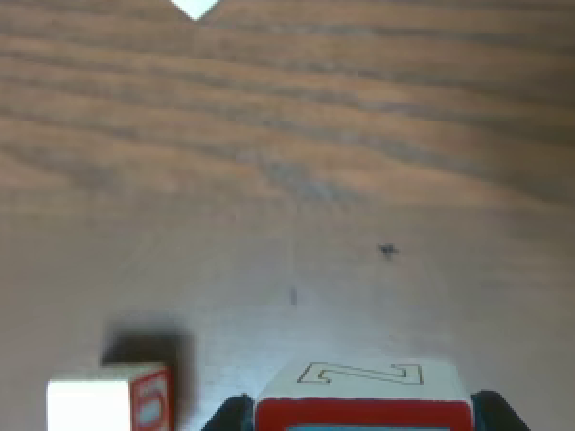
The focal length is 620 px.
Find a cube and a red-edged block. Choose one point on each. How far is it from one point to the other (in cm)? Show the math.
Cube: at (110, 403), depth ~ 20.3 cm
Red-edged block: at (365, 422), depth ~ 8.0 cm
Difference in the image plane ~ 8.8 cm
Depth difference = 20.3 - 8.0 = 12.3 cm
Straight-line distance = sqrt(difference in the image plane**2 + depth difference**2) = sqrt(8.8**2 + 12.3**2) = 15.1 cm
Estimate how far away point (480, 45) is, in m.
0.219
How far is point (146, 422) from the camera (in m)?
0.214
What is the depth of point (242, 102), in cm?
23.3
